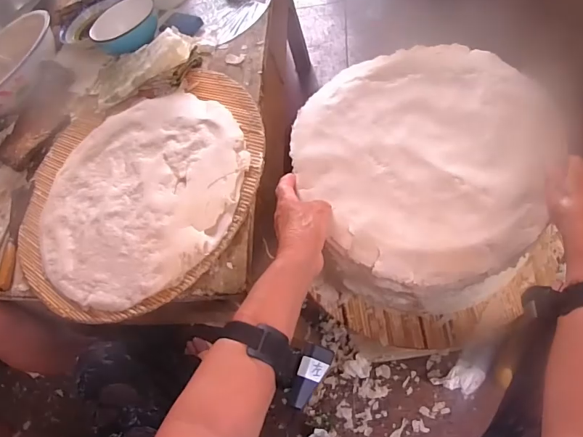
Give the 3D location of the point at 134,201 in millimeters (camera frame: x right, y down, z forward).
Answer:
(-211, -19, 574)

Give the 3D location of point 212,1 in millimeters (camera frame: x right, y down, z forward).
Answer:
(-165, -423, 794)

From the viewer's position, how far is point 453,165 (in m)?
0.519

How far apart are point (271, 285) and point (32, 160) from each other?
551 mm

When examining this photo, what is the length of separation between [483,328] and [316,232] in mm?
307

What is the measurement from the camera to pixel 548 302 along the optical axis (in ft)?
1.250

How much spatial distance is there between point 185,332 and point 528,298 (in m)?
0.376

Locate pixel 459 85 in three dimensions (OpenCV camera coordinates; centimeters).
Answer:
(23.2, -18.1, 56.4)

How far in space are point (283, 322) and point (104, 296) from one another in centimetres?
24.4

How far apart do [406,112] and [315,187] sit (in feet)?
0.521

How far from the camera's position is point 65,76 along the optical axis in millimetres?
797

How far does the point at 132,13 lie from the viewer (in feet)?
2.340

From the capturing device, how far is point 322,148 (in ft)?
1.902

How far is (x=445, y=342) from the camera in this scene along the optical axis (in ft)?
1.933

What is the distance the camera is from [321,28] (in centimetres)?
137.5

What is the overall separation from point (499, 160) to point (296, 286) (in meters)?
0.296

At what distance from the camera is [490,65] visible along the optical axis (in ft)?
1.885

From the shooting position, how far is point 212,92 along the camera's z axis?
2.095 feet
